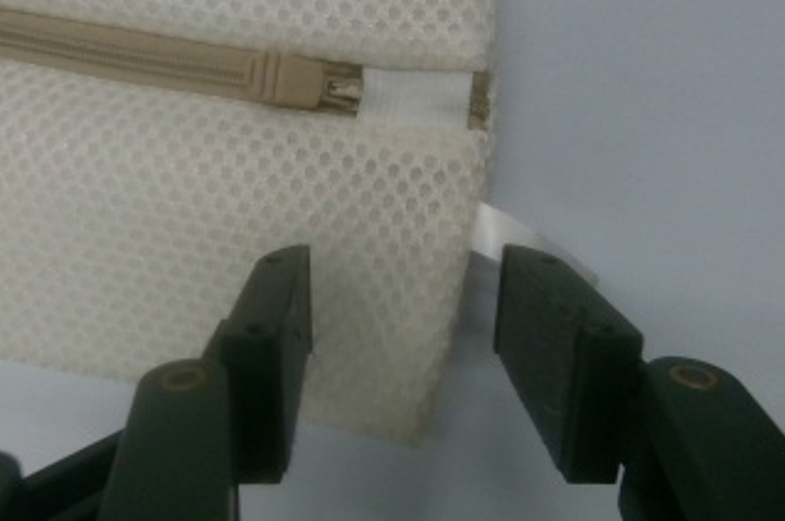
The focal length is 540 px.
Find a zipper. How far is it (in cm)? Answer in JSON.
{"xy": [279, 79], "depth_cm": 10.7}
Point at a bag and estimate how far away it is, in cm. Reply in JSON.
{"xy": [126, 121], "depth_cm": 11.8}
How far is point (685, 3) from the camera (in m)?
0.123
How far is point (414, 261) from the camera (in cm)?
11.3
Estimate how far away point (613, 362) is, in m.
0.071
